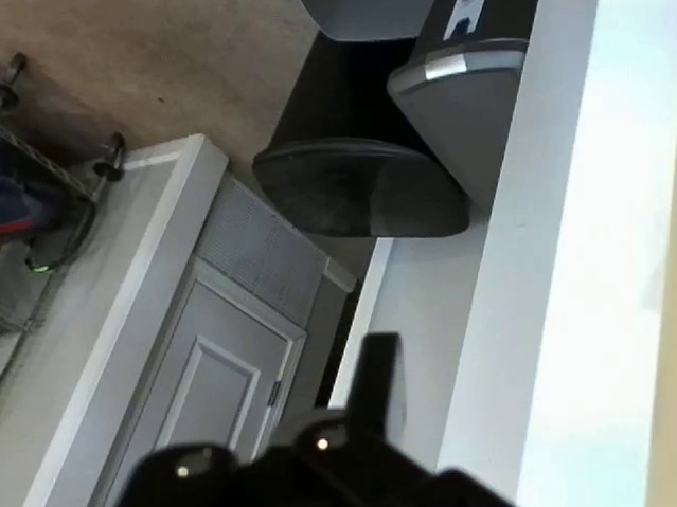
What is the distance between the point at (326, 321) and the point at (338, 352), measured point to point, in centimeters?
~12.5 centimeters.
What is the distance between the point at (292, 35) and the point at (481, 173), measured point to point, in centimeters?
~88.5 centimeters.
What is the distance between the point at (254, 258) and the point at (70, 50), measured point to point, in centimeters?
~80.3 centimeters.
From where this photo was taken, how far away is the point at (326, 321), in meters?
~2.905 meters.
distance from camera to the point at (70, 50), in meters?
~2.337 meters.
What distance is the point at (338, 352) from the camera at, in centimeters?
~288.4 centimeters.
